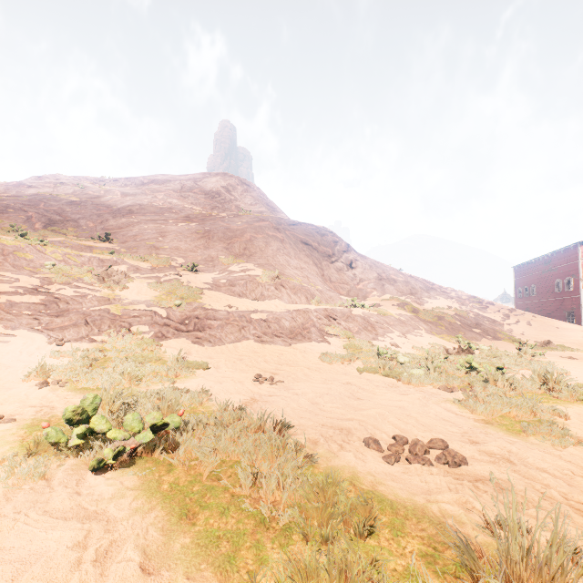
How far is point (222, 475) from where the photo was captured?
2336 mm

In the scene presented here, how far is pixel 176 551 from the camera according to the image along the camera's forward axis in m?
1.56

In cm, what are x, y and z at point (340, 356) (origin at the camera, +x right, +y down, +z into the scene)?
(137, 184, 822)

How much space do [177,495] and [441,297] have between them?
91.4ft

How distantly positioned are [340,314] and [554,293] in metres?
40.8

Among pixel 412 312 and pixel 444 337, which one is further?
pixel 412 312

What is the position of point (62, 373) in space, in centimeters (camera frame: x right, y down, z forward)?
(-407, 146, 518)

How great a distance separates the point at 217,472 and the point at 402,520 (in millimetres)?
1390

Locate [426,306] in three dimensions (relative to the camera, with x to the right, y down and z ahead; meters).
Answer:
(10.41, 1.16, 22.44)

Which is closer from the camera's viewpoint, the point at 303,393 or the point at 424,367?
the point at 303,393

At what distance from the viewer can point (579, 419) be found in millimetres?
4105

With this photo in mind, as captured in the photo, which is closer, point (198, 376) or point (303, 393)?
point (303, 393)

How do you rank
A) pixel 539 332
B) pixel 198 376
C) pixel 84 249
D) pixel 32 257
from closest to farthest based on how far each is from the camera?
pixel 198 376, pixel 32 257, pixel 84 249, pixel 539 332

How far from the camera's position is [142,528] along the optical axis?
1687 mm

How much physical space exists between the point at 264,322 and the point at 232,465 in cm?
756

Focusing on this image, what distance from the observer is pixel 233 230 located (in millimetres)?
20031

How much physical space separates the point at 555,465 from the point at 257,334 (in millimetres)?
7508

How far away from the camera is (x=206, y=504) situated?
1937 millimetres

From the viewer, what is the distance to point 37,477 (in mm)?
2139

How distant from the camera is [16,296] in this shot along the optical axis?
8.15 m

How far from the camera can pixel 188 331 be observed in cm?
866

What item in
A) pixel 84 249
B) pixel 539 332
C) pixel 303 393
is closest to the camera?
pixel 303 393

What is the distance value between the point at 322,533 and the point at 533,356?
14332 millimetres
